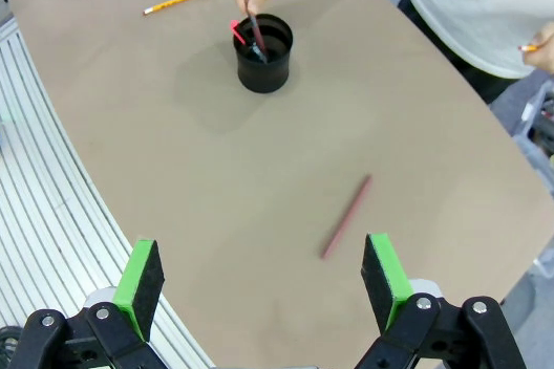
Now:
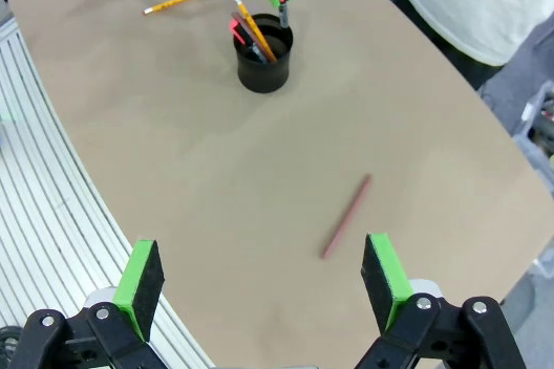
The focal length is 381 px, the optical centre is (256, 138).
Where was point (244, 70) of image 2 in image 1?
[244, 70]
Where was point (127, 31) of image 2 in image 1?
[127, 32]
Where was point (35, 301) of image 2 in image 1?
[35, 301]
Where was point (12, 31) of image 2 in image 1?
[12, 32]
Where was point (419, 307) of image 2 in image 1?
on the gripper
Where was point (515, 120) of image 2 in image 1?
[515, 120]
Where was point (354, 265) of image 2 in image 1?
[353, 265]
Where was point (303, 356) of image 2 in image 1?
[303, 356]
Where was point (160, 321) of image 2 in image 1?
[159, 320]
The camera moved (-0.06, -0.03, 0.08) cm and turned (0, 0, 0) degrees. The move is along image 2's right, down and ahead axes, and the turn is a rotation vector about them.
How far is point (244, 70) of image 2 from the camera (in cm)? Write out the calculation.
Match in image 1: (244, 70)
Lens distortion: small
Without the rotation = (244, 70) rotated by (0, 0, 0) degrees = (244, 70)
Shift in x = 244 - 244 = 0 px, too small to triangulate
Depth by eye ~ 54.9 cm
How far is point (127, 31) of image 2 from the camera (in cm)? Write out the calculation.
Match in image 1: (127, 32)
Lens distortion: too large to triangulate
Depth by eye ~ 63.5 cm
